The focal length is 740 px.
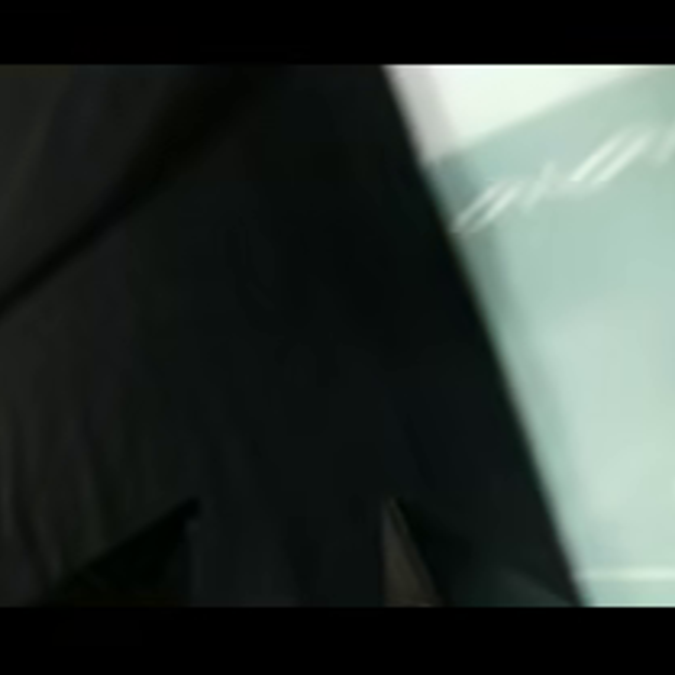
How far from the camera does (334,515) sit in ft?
0.96

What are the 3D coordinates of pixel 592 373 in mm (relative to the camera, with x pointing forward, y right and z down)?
(217, 73, 10)

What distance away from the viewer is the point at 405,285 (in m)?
0.25

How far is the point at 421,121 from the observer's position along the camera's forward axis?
229mm

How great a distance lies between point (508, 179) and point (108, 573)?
152mm

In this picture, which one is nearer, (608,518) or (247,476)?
(608,518)

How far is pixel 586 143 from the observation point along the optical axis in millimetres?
203

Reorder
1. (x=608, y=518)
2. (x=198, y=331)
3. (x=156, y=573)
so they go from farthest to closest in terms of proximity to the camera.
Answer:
(x=198, y=331), (x=608, y=518), (x=156, y=573)

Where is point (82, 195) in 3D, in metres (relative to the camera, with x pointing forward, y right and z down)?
(0.338, -0.118, -0.066)

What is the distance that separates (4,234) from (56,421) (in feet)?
0.35

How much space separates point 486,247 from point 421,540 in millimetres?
99

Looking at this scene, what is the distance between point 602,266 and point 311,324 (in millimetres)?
106

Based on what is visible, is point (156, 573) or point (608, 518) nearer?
point (156, 573)

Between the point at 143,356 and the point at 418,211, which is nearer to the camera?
the point at 418,211

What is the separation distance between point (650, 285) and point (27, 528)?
402 millimetres

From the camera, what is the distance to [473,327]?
23.6 centimetres

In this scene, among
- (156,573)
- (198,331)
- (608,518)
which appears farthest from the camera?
(198,331)

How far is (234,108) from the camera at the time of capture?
0.27 metres

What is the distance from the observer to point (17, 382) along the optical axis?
16.51 inches

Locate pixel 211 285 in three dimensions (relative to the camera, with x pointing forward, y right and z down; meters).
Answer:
(0.302, -0.052, -0.021)

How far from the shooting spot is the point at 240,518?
1.069ft

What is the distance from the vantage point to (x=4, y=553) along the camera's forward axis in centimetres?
48.5
